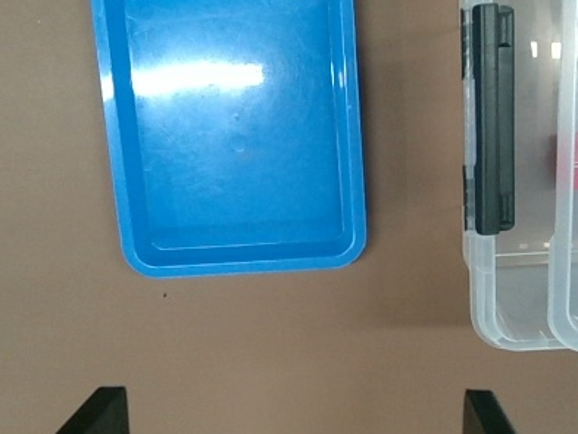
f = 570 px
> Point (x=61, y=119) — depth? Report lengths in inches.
25.0
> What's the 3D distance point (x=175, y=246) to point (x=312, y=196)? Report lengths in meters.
0.164
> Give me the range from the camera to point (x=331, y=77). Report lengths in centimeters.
60.1
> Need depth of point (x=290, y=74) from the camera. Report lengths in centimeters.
60.5
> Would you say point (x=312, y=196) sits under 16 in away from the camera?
No
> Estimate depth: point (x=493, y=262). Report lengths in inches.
17.9
